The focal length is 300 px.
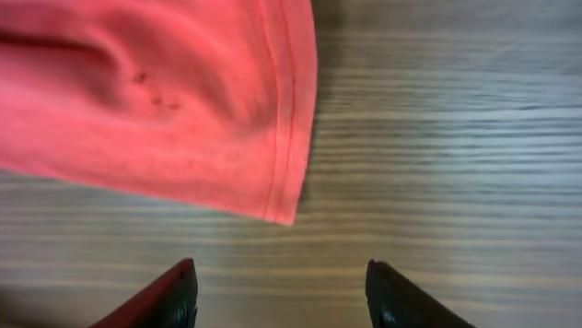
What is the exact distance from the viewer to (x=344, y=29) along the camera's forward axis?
0.317 feet

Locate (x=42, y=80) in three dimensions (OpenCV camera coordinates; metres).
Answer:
(-0.096, -0.032, 0.114)

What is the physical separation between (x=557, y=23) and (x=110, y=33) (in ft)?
0.48

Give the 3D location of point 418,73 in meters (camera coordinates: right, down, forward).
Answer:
(0.044, -0.031, 0.103)

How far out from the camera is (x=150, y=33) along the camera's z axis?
10.4 centimetres

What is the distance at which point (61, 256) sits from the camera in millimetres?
197

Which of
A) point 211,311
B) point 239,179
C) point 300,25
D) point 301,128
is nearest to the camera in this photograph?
point 300,25

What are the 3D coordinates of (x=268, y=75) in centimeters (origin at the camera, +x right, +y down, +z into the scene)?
(-0.8, -3.2, 10.8)

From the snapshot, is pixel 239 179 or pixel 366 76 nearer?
pixel 366 76

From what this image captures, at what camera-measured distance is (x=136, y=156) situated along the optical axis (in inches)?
5.42

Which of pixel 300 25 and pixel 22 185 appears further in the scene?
pixel 22 185

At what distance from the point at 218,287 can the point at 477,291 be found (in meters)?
0.17

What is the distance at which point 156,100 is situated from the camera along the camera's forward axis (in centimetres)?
11.6

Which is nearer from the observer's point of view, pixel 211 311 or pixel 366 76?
pixel 366 76

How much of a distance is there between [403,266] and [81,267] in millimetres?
213

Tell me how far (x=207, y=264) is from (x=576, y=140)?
0.629 ft

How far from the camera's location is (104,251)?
0.618ft

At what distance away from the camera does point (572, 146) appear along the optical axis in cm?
11.6

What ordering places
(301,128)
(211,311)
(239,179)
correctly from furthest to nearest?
(211,311)
(239,179)
(301,128)

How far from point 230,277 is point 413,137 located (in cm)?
14.4

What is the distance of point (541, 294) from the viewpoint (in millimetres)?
178

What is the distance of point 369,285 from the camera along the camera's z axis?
9.4cm

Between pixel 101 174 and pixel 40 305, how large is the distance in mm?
191
